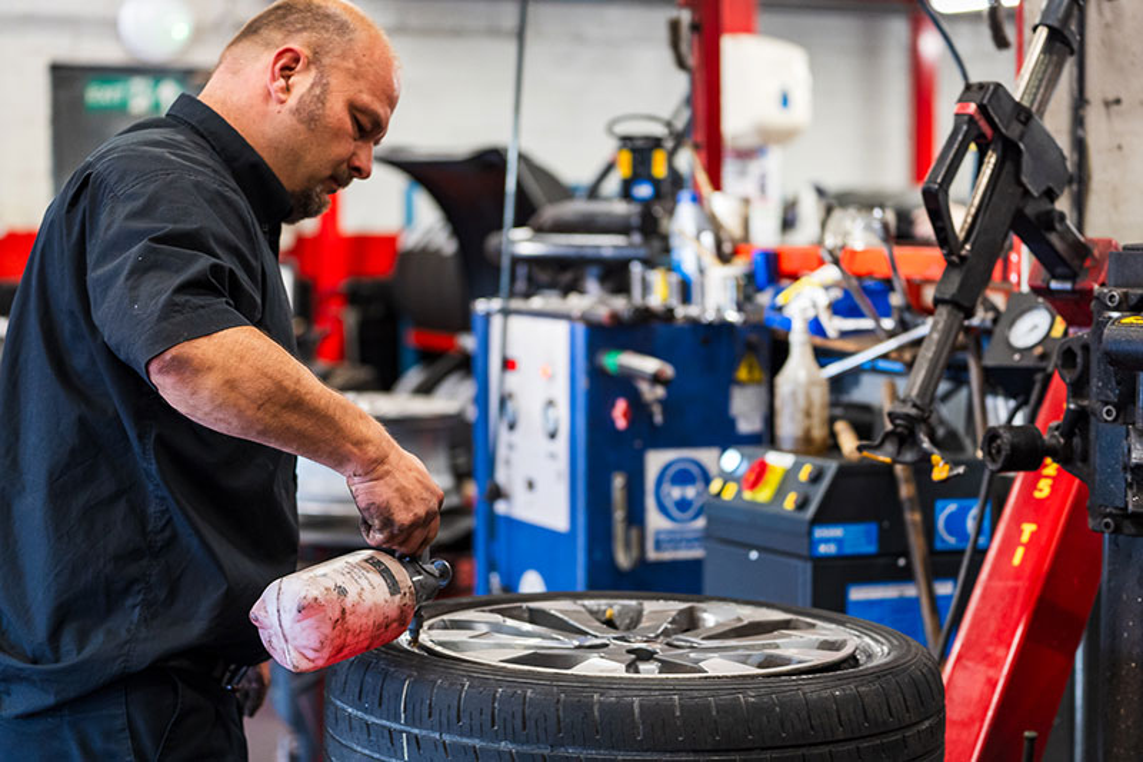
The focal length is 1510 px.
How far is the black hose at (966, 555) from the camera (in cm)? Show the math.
Opposite edges: (992, 470), (939, 664)
Real span ≈ 33.8 cm
Span in pixels = √((992 - 939)² + (664 - 470)²) = 201 px
Depth = focal length · real span / span in pixels = 1510 · 33.8 / 201 = 253.9 cm
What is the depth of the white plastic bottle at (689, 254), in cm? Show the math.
Opposite edges: (686, 188), (697, 305)
Real span ≈ 32.5 cm
Span in pixels = √((697 - 686)² + (305 - 188)²) = 118 px
Depth = focal length · real span / span in pixels = 1510 · 32.5 / 118 = 415.9 cm
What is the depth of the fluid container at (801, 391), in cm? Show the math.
Opposite edges: (799, 309), (802, 454)
Real span ≈ 30.4 cm
Span in pixels = √((802 - 799)² + (454 - 309)²) = 145 px
Depth = focal length · real span / span in pixels = 1510 · 30.4 / 145 = 316.6 cm
